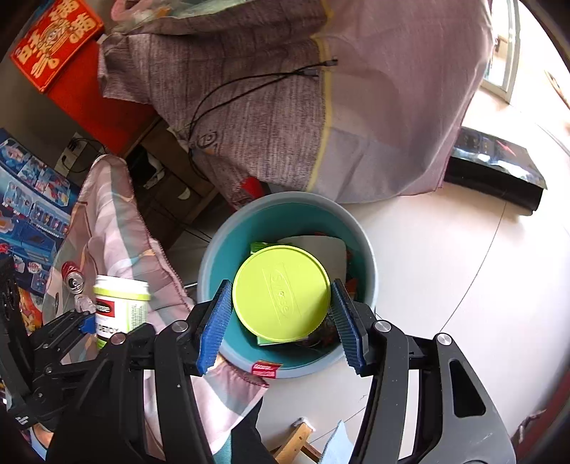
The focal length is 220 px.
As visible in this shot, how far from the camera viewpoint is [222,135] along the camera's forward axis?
1.067ft

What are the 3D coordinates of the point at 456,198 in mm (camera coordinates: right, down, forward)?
(609, -107, 580)

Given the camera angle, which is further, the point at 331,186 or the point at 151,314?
the point at 331,186

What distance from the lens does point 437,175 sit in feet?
1.430

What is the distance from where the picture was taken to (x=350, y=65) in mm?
286

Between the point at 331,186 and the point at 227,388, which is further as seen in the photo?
the point at 331,186

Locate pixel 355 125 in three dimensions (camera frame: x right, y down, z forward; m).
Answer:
(0.116, -0.164, 0.302)

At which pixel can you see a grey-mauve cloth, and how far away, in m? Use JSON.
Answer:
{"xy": [285, 118], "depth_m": 0.292}

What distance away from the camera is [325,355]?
0.198m

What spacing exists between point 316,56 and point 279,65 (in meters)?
0.074

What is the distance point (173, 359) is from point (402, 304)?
641 mm

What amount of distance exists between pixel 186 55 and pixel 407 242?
0.766 m

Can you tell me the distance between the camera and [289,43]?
0.329m

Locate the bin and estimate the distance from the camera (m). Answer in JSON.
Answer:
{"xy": [214, 264], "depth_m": 0.303}

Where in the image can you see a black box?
(499, 168)

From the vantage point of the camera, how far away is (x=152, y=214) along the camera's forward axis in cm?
64.5

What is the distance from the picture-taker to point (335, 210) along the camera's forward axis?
10.03 inches

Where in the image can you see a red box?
(57, 39)

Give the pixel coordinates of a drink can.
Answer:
[73, 280]

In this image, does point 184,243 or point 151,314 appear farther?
point 184,243

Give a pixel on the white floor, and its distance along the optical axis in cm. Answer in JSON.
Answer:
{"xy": [463, 268], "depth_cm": 49.3}

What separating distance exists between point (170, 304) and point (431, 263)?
0.670 meters

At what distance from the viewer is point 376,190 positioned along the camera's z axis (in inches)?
15.59
